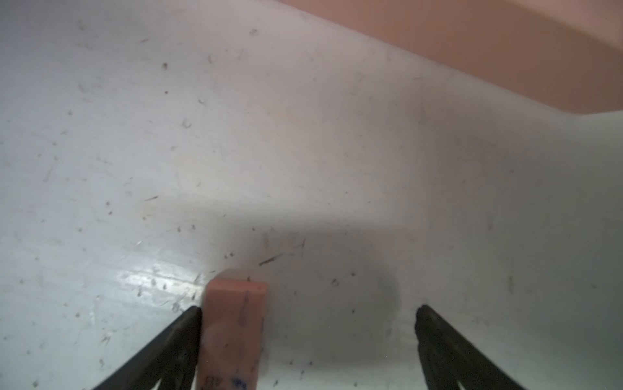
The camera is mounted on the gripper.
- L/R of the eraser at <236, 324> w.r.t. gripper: left
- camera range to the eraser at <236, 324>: 8.8 centimetres
